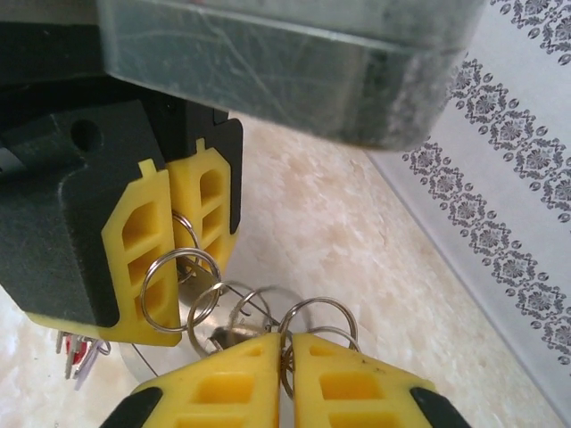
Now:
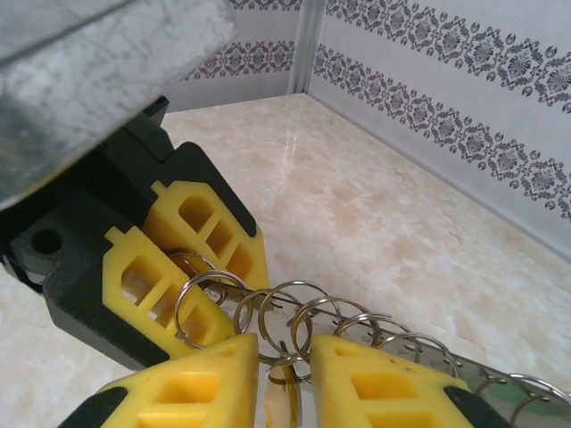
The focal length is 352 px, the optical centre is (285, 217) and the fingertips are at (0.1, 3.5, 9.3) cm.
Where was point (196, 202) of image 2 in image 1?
[214, 178]
